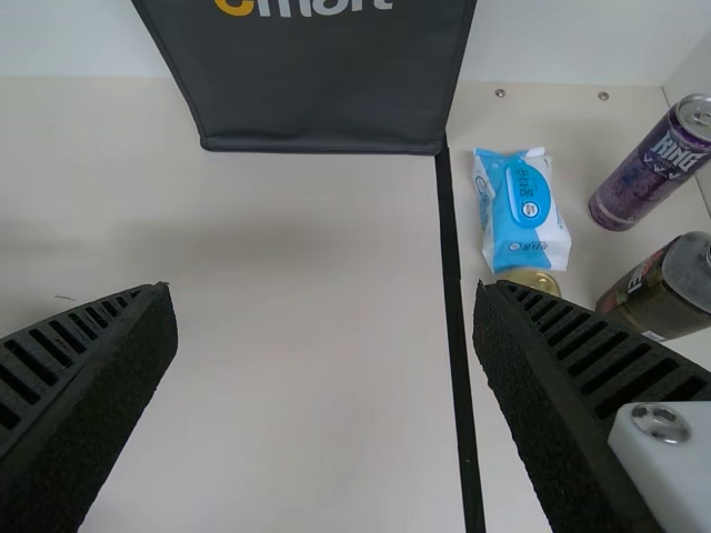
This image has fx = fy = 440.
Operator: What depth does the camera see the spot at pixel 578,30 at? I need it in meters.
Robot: approx. 0.528 meters
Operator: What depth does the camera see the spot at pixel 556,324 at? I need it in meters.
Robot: approx. 0.092 meters
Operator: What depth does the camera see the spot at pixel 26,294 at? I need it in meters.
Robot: approx. 0.459 meters
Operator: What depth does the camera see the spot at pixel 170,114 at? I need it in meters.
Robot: approx. 0.564 meters
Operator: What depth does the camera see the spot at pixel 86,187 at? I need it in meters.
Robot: approx. 0.516 meters
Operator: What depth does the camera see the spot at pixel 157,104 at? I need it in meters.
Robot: approx. 0.571 meters
